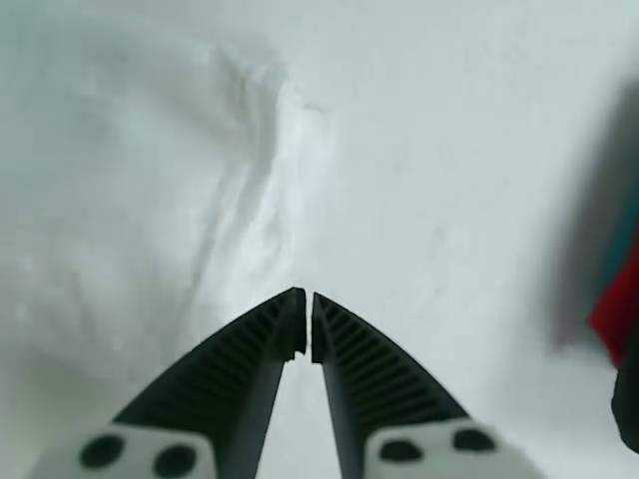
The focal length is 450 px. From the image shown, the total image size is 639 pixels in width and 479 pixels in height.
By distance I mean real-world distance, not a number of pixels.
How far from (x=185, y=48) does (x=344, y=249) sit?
0.113 metres

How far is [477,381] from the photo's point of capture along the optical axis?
0.223 meters

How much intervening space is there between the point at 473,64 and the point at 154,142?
0.474ft

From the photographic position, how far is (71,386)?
0.747ft

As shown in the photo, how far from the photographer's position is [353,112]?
19.9cm

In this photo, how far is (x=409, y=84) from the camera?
19.6cm

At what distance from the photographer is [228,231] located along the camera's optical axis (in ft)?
0.691

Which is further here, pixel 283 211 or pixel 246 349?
pixel 283 211

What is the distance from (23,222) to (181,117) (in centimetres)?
9.1

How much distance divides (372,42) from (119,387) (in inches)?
8.05

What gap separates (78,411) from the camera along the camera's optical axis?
0.230 meters

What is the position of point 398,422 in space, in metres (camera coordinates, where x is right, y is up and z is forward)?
(0.013, -0.034, 0.083)

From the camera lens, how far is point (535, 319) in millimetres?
215

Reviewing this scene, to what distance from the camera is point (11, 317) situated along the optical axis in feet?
0.723

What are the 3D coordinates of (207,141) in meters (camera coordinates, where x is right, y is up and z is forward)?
(-0.055, 0.044, 0.203)

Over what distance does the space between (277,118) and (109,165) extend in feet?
0.260

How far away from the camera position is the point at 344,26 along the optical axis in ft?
0.631

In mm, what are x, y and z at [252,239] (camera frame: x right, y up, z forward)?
(-37, 0, 211)

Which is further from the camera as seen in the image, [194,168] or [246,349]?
[194,168]

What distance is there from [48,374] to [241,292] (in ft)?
0.353
